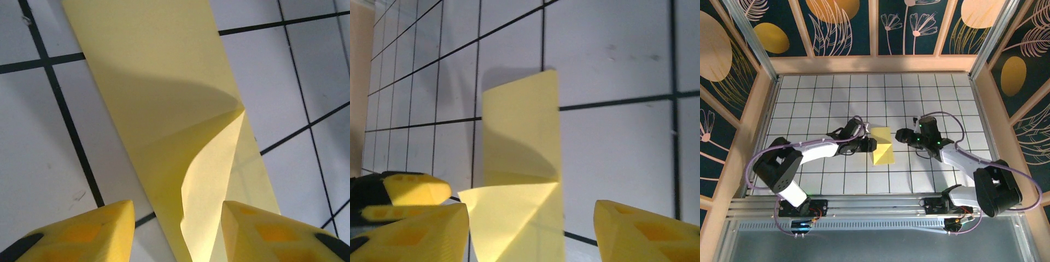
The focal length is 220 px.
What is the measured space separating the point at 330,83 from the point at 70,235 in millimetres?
271

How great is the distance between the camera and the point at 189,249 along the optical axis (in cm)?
13.6

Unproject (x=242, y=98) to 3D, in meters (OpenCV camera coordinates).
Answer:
(0.054, -0.027, 0.170)

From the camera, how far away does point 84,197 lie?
0.114 meters

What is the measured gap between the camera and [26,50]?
10.5 cm

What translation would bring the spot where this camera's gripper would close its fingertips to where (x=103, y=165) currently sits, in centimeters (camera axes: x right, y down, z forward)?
(-4.0, -1.6, 2.6)

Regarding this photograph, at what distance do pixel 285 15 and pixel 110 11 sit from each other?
16.5 centimetres

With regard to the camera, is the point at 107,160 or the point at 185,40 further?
the point at 185,40

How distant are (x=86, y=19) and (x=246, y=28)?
0.401ft

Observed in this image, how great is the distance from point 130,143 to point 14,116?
0.191ft

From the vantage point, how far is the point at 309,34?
21.6 centimetres

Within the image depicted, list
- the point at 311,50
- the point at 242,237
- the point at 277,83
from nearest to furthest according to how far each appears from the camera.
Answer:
the point at 242,237 → the point at 277,83 → the point at 311,50

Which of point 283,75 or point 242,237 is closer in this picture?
point 242,237

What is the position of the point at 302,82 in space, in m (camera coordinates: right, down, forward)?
(0.124, -0.048, 0.207)

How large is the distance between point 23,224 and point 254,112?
16.6 centimetres

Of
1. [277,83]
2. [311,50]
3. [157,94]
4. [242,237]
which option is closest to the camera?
[242,237]

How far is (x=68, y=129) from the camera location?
0.367 feet

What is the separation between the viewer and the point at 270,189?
180mm

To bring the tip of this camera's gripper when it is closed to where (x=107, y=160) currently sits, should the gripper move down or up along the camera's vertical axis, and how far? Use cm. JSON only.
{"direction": "up", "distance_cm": 1.8}

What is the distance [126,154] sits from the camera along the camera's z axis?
0.126m

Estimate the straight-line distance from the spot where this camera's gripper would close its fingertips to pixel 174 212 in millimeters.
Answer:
45

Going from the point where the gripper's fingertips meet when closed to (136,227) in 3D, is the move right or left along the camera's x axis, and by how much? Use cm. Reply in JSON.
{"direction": "left", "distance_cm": 2.3}

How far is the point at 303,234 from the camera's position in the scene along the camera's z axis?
64 mm

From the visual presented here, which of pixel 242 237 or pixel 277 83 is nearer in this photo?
pixel 242 237

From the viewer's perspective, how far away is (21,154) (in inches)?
4.02

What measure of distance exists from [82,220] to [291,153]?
0.603 feet

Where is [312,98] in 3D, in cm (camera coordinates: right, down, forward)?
(13.8, -3.4, 21.4)
